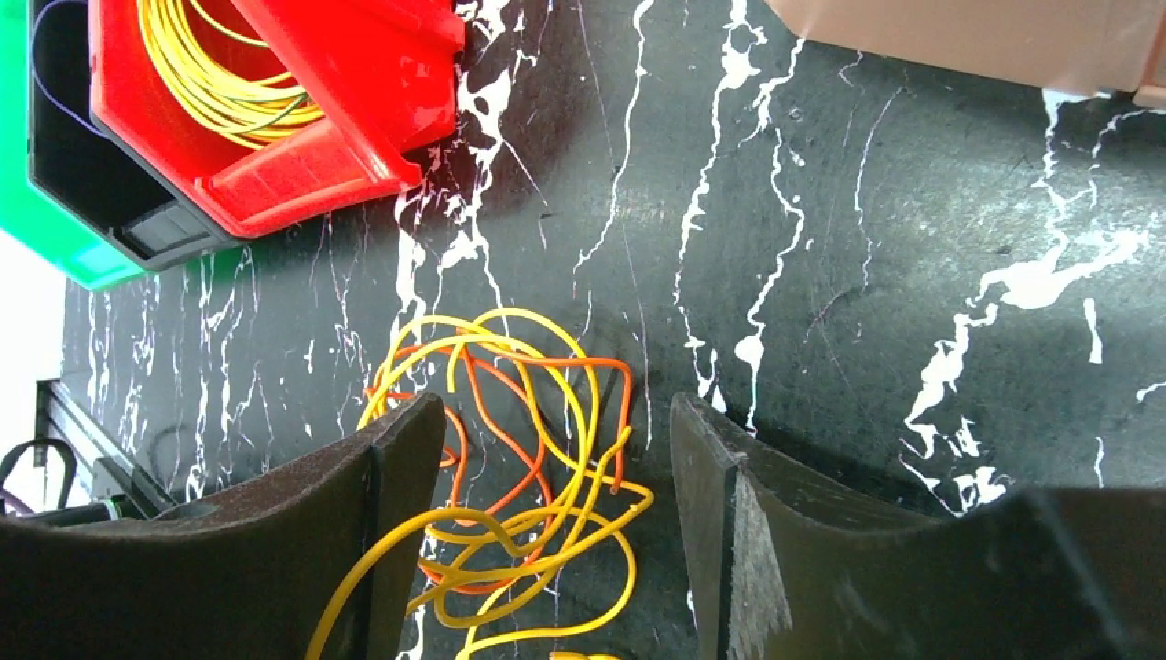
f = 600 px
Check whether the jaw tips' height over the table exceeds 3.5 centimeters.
no
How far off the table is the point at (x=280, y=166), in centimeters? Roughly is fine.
4 centimeters
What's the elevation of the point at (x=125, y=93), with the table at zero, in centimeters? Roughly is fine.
7 centimeters
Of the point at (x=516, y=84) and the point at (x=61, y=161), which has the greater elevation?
the point at (x=61, y=161)
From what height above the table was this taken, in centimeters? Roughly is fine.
14 centimeters
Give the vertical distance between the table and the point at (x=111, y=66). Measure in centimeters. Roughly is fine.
8 centimeters
